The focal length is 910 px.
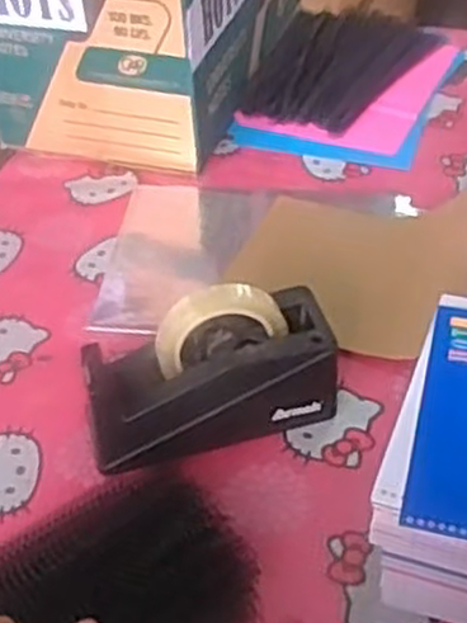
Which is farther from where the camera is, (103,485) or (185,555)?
(103,485)

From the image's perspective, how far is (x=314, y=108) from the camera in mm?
1127

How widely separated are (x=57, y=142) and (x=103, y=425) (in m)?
0.505

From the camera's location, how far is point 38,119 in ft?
3.582

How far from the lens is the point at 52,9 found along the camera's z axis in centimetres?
96.4

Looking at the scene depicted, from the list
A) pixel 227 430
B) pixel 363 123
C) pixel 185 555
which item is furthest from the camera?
pixel 363 123

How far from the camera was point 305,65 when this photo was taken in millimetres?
1182

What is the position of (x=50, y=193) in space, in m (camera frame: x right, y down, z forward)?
(-0.216, -0.139, 1.059)

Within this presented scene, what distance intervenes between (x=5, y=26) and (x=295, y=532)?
64.3 cm

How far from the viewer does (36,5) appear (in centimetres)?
97.0

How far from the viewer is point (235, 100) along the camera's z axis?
3.711 feet

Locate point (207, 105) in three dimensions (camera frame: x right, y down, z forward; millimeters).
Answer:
(-30, -238, 1032)

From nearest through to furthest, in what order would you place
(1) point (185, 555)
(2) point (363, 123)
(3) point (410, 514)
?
1. (3) point (410, 514)
2. (1) point (185, 555)
3. (2) point (363, 123)

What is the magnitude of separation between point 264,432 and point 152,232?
0.344 metres

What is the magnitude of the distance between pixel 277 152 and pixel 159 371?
0.438 meters

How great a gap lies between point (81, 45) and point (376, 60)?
428 mm

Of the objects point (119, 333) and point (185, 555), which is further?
point (119, 333)

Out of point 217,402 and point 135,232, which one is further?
point 135,232

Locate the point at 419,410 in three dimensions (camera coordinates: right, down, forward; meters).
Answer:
(0.129, 0.067, 0.648)

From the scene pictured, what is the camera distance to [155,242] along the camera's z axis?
1.021 metres

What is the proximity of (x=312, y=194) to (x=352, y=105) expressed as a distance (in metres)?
0.166

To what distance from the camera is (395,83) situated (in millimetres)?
1179

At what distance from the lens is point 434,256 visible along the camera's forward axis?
874 millimetres
